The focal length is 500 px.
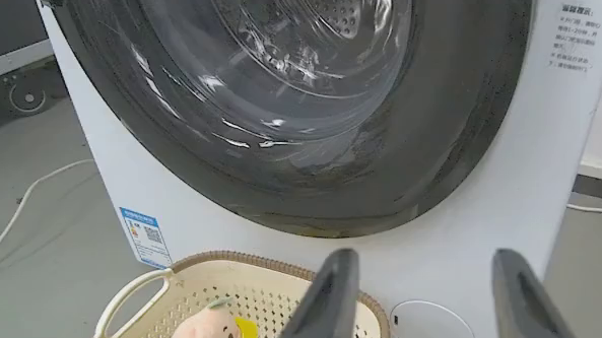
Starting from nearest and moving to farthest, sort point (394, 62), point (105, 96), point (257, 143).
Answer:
1. point (394, 62)
2. point (257, 143)
3. point (105, 96)

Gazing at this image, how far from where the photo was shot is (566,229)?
0.85m

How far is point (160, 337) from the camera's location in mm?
624

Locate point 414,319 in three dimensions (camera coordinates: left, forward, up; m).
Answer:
(-0.137, 0.588, -0.185)

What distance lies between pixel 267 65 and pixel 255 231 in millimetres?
206

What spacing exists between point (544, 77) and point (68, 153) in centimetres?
112.9

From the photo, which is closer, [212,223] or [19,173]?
[212,223]

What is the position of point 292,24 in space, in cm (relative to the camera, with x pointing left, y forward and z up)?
(0.6, 54.3, 14.7)

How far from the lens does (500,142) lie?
415mm

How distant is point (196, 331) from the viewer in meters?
0.55

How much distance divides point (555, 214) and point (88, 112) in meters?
0.57

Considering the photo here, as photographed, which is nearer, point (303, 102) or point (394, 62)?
point (394, 62)

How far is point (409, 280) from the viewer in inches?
22.02

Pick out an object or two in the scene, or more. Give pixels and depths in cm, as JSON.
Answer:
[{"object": "door", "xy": [466, 76], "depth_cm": 36.5}]

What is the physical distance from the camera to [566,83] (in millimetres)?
363

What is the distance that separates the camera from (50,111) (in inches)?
57.32

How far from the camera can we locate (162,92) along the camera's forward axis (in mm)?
575

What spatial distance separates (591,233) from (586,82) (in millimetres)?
616
